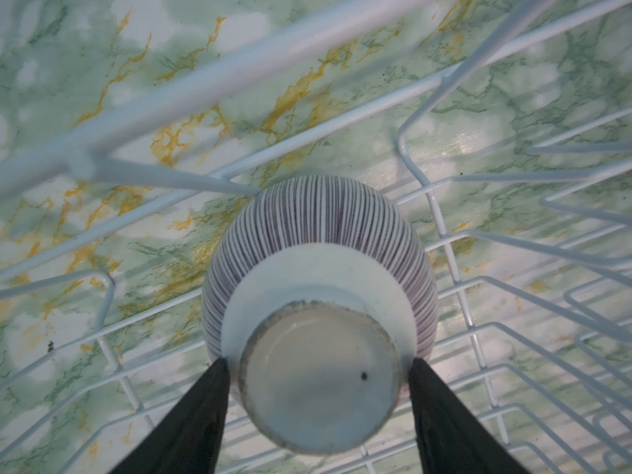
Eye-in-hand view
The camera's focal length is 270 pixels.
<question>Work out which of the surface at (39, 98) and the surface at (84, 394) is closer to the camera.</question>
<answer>The surface at (39, 98).</answer>
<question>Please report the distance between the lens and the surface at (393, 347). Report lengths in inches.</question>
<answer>3.2 in.</answer>
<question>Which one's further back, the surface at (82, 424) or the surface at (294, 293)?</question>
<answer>The surface at (82, 424).</answer>
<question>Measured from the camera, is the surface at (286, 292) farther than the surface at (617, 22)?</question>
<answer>No.</answer>
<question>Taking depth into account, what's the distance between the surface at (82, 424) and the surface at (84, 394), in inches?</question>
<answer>0.8 in.</answer>
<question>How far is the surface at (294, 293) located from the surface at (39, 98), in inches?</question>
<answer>7.0 in.</answer>
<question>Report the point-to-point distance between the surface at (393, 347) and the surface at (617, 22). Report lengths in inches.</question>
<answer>8.1 in.</answer>
